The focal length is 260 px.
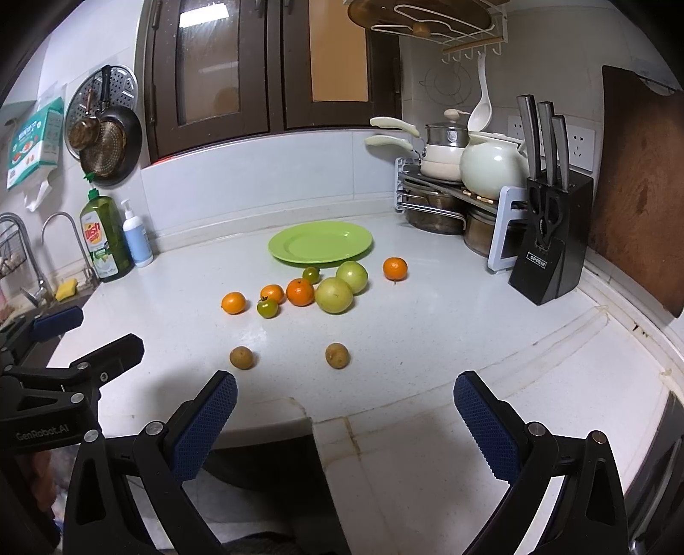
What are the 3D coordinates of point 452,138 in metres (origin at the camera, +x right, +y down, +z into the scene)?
(0.250, -0.364, 0.504)

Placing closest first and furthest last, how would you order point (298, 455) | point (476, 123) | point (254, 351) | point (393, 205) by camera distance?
point (298, 455), point (254, 351), point (476, 123), point (393, 205)

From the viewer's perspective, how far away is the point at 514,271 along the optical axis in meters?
0.404

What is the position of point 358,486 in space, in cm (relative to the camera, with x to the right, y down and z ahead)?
(1.0, 16.0, 17.5)

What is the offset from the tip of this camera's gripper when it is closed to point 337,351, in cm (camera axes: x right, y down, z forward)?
(-1.0, 2.6, 15.1)

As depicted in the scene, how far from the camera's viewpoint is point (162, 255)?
598mm

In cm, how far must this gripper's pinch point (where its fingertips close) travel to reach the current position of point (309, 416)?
14.1

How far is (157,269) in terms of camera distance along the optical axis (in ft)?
1.730

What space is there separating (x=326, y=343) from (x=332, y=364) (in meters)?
0.044

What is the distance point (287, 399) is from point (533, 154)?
1.525ft

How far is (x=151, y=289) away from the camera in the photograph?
45.0cm

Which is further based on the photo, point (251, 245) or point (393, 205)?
point (393, 205)

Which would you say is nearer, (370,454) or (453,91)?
(370,454)

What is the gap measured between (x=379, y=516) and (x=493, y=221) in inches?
20.33

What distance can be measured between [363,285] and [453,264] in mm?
213

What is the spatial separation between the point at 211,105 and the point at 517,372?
0.893 meters

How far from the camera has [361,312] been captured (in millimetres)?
374

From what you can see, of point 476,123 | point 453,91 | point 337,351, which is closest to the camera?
point 337,351

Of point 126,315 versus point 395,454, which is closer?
point 395,454

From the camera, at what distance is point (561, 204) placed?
10.46 inches

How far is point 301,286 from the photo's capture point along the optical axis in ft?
1.231

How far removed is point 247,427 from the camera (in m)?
0.223

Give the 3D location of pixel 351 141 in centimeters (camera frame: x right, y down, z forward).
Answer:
(1.4, -41.3, 63.4)

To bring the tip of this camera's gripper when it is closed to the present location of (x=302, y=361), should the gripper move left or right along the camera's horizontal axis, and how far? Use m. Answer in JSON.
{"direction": "left", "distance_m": 0.052}

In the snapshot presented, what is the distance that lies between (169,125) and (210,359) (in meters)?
0.675

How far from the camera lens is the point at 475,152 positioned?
1.302 feet

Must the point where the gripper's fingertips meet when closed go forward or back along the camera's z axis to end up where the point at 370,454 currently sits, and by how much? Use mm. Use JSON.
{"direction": "forward", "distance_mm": 72}
